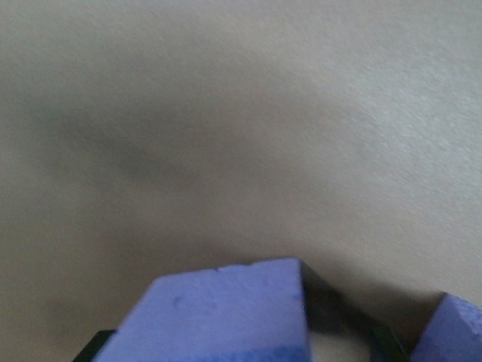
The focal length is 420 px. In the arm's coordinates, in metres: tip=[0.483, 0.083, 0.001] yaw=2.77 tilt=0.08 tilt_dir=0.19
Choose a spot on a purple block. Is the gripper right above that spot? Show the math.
Purple block: pixel (212, 359)
Going straight down, the gripper lands at: (249, 324)
Gap right in the picture ≈ -0.001 m
Gap up in the picture ≈ 0.023 m, ignoring height (the point only appears below the landing spot because of the viewpoint)
Picture right, in the arm's axes = (cos(yaw), sin(yaw)) = (cos(2.77), sin(2.77)) = (-0.932, 0.363)
Picture up, in the arm's axes = (-sin(yaw), cos(yaw)) = (-0.363, -0.932)
Move = gap right × picture right + gap up × picture up = -0.001 × (-0.932, 0.363) + 0.023 × (-0.363, -0.932) = (-0.007, -0.022) m
New position = tip + move = (0.483, 0.083) + (-0.007, -0.022) = (0.476, 0.061) m
Distance to move = √((-0.007)² + (-0.022)²) = 0.023 m
Lined up (within 0.02 m)? 0.023 ≥ 0.02, so no
